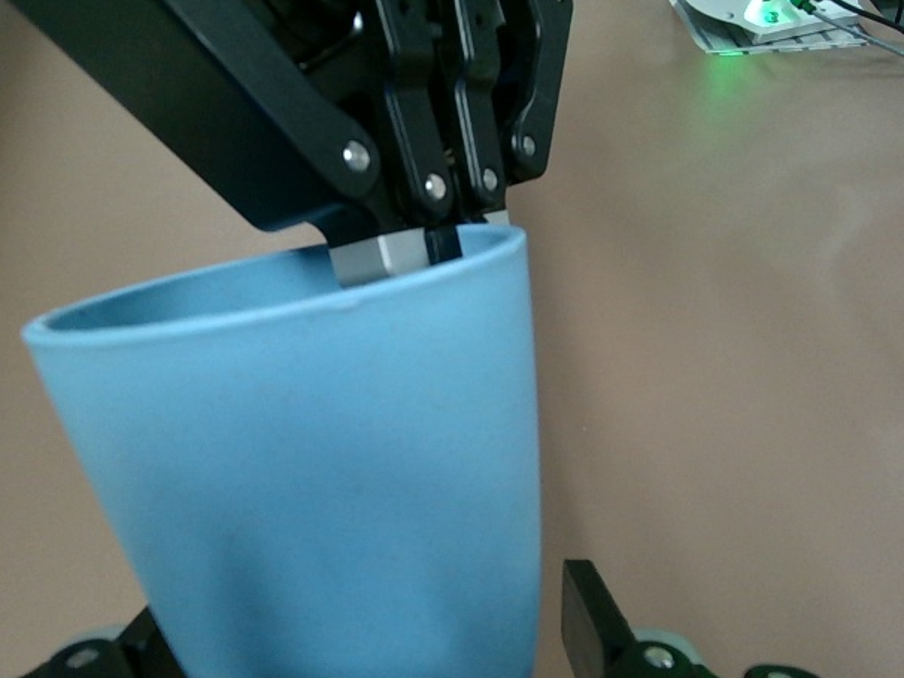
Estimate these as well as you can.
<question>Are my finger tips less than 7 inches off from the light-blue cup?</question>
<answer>Yep.</answer>
